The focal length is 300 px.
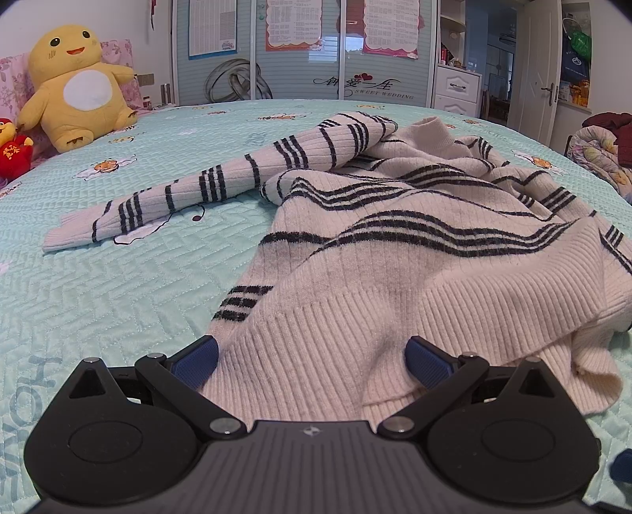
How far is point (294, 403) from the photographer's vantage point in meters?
0.11

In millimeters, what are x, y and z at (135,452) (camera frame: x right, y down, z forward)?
(-37, 39, 45)

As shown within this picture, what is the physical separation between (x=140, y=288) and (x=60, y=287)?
9.0cm

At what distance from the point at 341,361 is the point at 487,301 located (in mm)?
86

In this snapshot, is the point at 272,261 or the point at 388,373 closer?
the point at 388,373

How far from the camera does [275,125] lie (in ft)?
2.07

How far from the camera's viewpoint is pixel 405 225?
0.16m

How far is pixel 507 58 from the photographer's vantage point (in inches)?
103.42

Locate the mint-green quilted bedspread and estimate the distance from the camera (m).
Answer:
(118, 285), 0.185 m

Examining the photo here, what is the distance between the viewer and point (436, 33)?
58.80 inches

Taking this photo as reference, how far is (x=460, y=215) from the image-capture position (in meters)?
0.19

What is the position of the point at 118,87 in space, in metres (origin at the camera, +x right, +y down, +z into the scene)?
(-0.822, -0.771, 0.871)

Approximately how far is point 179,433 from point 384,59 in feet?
7.65

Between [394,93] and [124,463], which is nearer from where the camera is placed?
[124,463]

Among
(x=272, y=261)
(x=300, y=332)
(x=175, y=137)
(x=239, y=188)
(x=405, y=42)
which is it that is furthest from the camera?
(x=405, y=42)

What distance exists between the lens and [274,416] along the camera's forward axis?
0.10 m

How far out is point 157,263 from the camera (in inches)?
8.12

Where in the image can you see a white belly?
(79, 87)

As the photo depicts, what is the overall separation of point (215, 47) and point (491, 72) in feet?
11.75
